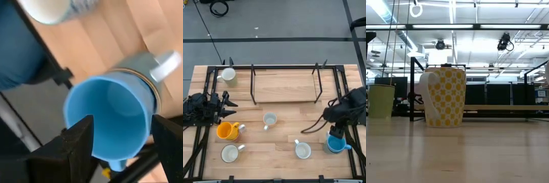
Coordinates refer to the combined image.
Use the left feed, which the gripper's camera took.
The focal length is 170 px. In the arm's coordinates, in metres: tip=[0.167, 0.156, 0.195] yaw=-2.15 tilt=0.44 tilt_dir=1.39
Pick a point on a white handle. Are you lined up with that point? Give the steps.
White handle: at (167, 63)
Spot straight below the gripper: (154, 66)
Offset right in the picture ≈ 0.013 m
Offset up in the picture ≈ 0.007 m
Picture right, in the arm's axes = (cos(yaw), sin(yaw)) = (cos(-2.15), sin(-2.15)) = (-0.547, -0.837)
Picture up, in the arm's axes = (-sin(yaw), cos(yaw)) = (0.837, -0.547)
Move = offset right × picture right + offset up × picture up = 0.013 × (-0.547, -0.837) + 0.007 × (0.837, -0.547) = (-0.001, -0.015) m
New position = tip + move = (0.167, 0.156) + (-0.001, -0.015) = (0.166, 0.141) m
Distance to move = √((-0.001)² + (-0.015)²) = 0.015 m
Lined up (within 0.02 m)? 0.015 < 0.02, so yes
